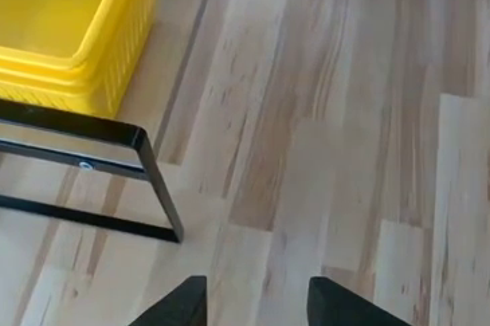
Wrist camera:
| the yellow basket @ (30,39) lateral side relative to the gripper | left |
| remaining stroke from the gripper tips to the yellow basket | 15.5 cm |
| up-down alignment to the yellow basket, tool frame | 6.9 cm up |
